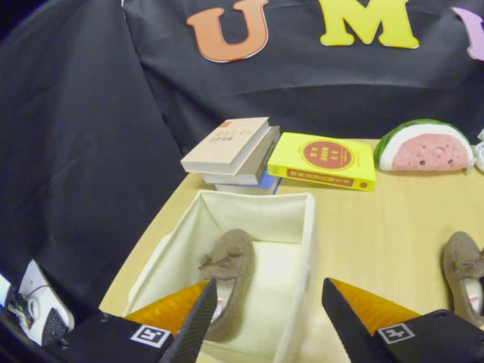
- Longest side of the yellow book — how long?
- roughly 26.5 cm
- What's the camera's distance to the watermelon plush?
- roughly 45.6 cm
- Estimate the distance between the camera and the yellow book.
- roughly 53.7 cm
